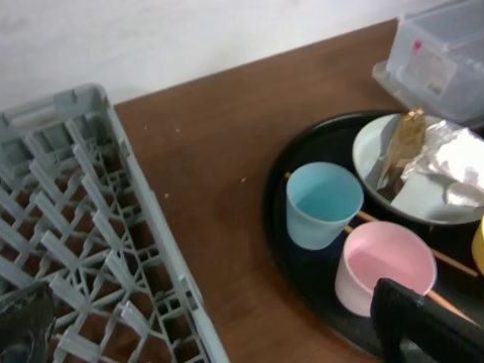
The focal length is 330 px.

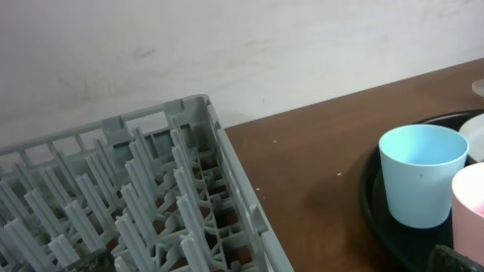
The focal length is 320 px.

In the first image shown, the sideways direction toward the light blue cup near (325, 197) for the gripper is right.
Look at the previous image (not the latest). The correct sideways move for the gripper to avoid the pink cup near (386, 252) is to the left.
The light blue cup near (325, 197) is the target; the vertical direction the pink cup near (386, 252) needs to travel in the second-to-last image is up.
